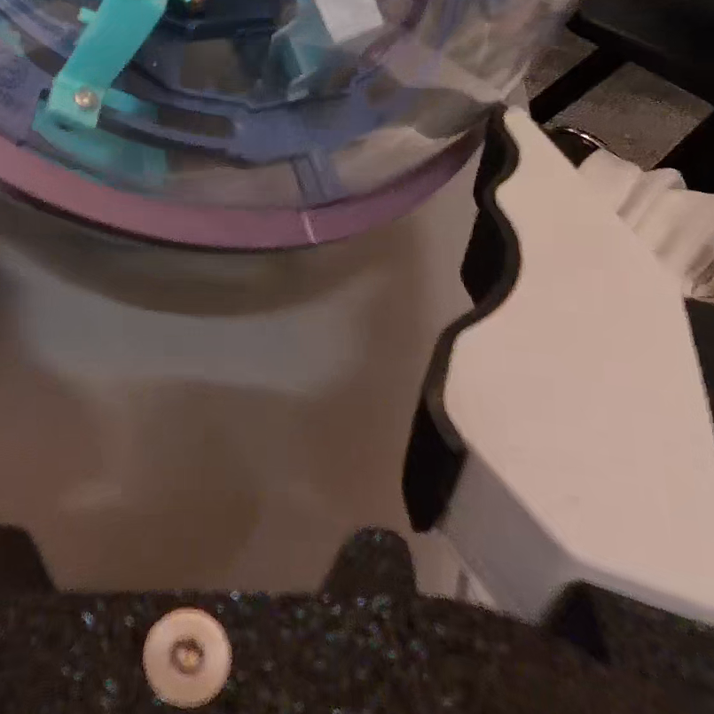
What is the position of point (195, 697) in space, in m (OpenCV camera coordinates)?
(-0.013, 0.023, 0.059)

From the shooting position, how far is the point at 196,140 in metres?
0.093

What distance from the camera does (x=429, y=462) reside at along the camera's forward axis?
0.082 metres

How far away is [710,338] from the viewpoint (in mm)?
94

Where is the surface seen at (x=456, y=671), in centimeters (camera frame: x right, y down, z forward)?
(0.6, 2.0, 6.0)

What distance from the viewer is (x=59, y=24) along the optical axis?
3.03 inches

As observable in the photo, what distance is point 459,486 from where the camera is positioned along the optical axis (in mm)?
78

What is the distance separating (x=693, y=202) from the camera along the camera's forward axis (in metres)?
0.375

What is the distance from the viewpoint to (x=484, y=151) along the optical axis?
12.1 cm

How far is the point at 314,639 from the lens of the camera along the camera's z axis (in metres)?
0.059

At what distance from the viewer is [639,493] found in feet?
0.254
